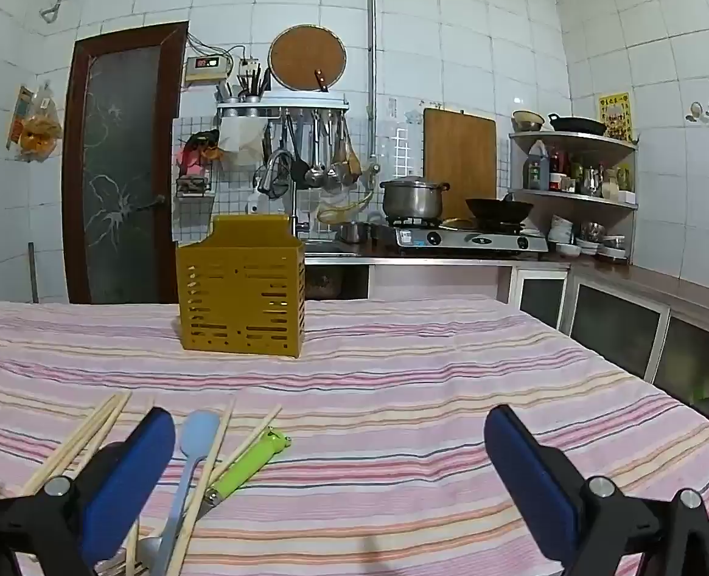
Of the pair the steel pot located at (411, 197) and the metal fork located at (122, 574), the one farther out is the steel pot.
Given the pink striped cloth located at (418, 446) and the dark wooden door located at (117, 166), the farther one from the lens is the dark wooden door.
The black wok located at (499, 210) sits 1.50 metres from the camera.
The camera sees the surface at (576, 112) at a depth of 1.90 metres.
